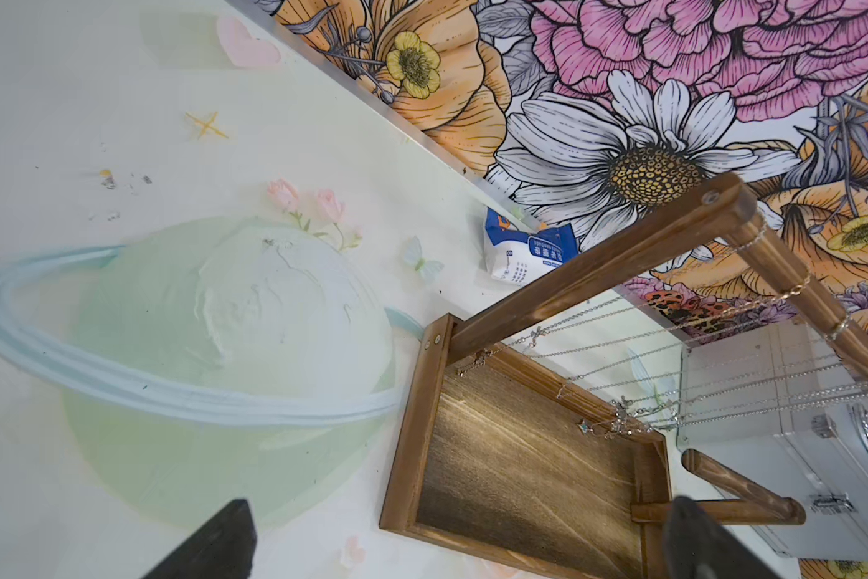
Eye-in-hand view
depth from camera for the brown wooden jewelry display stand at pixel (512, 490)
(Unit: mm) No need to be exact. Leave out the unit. 359
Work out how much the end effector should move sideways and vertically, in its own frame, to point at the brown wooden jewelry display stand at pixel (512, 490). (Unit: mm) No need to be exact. right: 41; down: 219
